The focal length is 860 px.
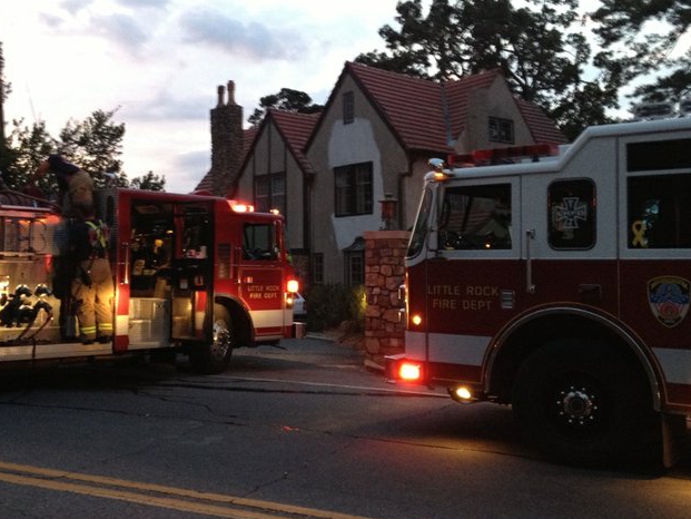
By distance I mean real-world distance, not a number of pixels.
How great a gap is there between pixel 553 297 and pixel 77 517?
3840 millimetres

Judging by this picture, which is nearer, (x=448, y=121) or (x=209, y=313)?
(x=209, y=313)

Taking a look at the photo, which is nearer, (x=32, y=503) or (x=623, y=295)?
(x=32, y=503)

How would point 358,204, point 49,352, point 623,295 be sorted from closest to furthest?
point 623,295 → point 49,352 → point 358,204

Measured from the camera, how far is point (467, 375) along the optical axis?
7.29m

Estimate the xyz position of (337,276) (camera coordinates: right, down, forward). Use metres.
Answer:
(-0.26, 0.56, 28.04)

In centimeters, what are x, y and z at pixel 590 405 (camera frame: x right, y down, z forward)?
(189, 113, 673)

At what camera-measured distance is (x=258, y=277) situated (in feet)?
41.4

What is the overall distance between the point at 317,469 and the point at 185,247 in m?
5.72

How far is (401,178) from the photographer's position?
25876mm

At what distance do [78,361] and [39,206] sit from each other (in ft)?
6.69

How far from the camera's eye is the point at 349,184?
2768 centimetres

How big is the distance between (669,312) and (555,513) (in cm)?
176

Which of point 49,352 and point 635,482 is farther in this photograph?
point 49,352

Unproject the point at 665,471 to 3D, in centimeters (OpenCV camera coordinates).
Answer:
(245, 162, 670)

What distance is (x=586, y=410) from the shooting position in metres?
6.75

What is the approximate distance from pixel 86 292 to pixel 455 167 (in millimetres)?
5125

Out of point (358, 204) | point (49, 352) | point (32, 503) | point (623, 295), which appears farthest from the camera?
point (358, 204)

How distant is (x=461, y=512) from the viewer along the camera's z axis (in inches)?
219

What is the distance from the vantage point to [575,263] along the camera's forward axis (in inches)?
264

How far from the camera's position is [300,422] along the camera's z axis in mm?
8505

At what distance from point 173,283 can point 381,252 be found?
350 centimetres

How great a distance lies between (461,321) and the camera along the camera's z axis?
733 centimetres
